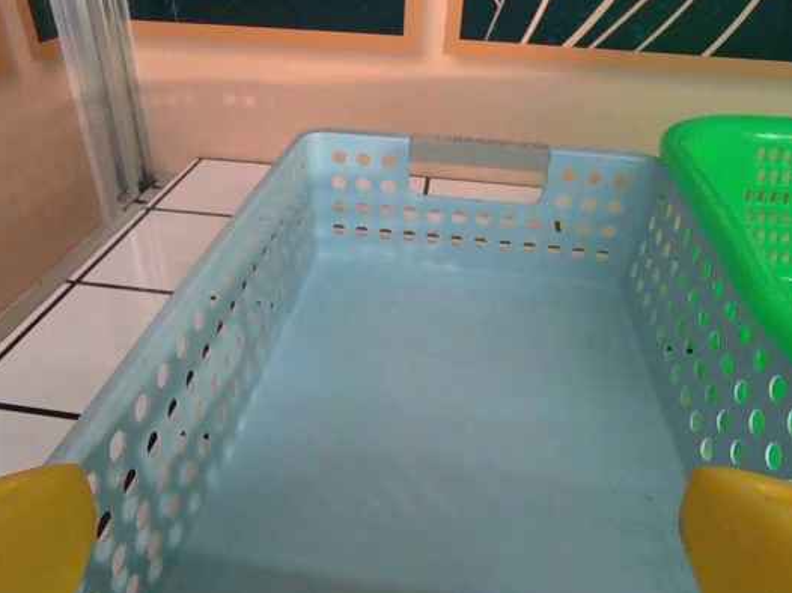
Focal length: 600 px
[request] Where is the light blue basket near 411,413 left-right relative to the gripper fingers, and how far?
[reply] 1.4 cm to the right
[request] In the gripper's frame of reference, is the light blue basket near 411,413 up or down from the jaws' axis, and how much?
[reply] 10.0 cm down
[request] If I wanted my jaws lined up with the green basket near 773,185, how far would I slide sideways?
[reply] 23.5 cm to the right
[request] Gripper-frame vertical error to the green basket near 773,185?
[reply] 3.4 cm down
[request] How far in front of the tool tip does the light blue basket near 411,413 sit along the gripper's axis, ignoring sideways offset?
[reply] 14.5 cm
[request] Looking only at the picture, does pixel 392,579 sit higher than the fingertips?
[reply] no
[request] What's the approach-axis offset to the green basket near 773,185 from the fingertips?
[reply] 27.5 cm
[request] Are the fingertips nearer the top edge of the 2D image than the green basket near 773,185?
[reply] no
